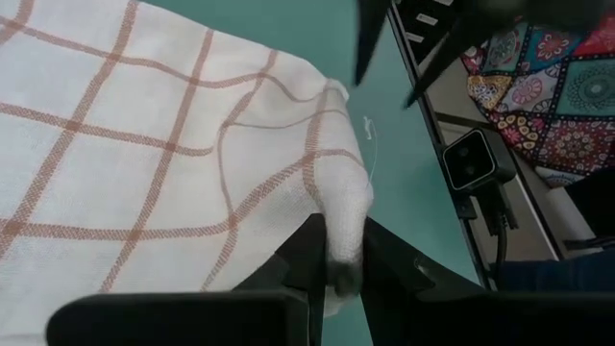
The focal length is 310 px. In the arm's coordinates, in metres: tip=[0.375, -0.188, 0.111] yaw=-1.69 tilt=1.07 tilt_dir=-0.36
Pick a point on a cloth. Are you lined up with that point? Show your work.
Cloth: pixel (180, 148)
Going straight down, the gripper lands at: (266, 302)
Error right in the image ≈ -0.068 m
Error up in the image ≈ 0.087 m
Image right, in the arm's axes = (cos(yaw), sin(yaw)) = (cos(-1.69), sin(-1.69)) = (-0.119, -0.993)
Image up, in the arm's axes = (-sin(yaw), cos(yaw)) = (0.993, -0.119)
Move = error right × image right + error up × image up = -0.068 × (-0.119, -0.993) + 0.087 × (0.993, -0.119) = (0.094, 0.057) m
Goal = tip + move = (0.375, -0.188) + (0.094, 0.057) = (0.469, -0.131) m
Length of the move = √(0.094² + 0.057²) = 0.110 m
Lined up (within 0.02 m)? 0.110 ≥ 0.02, so no
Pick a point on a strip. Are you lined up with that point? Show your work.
Strip: pixel (190, 90)
Going straight down, the gripper lands at: (266, 302)
Error right in the image ≈ -0.074 m
Error up in the image ≈ 0.139 m
Image right, in the arm's axes = (cos(yaw), sin(yaw)) = (cos(-1.69), sin(-1.69)) = (-0.119, -0.993)
Image up, in the arm's axes = (-sin(yaw), cos(yaw)) = (0.993, -0.119)
Move = error right × image right + error up × image up = -0.074 × (-0.119, -0.993) + 0.139 × (0.993, -0.119) = (0.147, 0.057) m
Goal = tip + move = (0.375, -0.188) + (0.147, 0.057) = (0.522, -0.131) m
Length of the move = √(0.147² + 0.057²) = 0.158 m
Lined up (within 0.02 m)? 0.158 ≥ 0.02, so no
